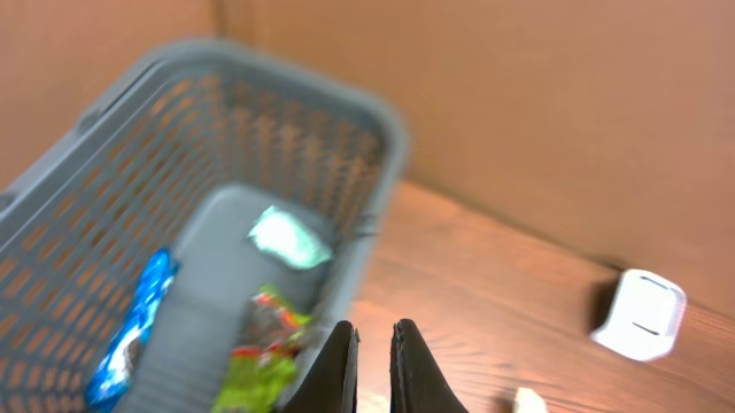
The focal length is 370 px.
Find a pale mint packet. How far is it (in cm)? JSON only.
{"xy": [281, 235], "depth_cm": 55.6}
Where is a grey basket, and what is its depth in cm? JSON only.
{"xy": [223, 135], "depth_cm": 52.5}
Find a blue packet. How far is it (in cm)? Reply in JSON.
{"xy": [108, 386], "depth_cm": 41.6}
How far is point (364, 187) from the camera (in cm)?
47.7
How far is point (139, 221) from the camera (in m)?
0.454
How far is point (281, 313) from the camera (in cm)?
46.4
